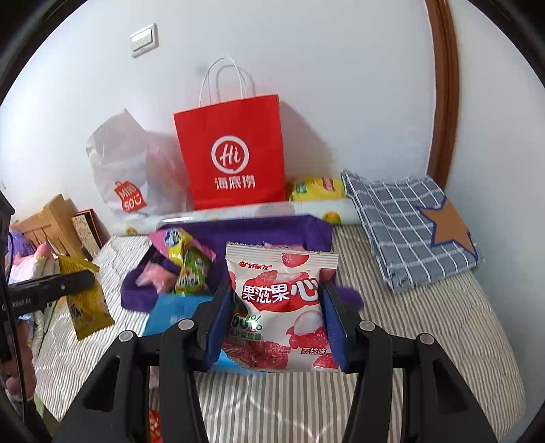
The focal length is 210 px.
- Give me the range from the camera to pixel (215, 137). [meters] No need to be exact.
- 0.39 m
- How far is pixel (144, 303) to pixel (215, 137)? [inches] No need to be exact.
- 14 in
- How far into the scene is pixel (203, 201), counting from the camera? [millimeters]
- 488 mm
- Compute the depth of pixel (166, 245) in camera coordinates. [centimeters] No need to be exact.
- 34 cm
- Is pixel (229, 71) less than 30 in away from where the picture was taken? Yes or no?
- yes
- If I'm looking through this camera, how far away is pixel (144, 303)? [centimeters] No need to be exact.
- 27 cm
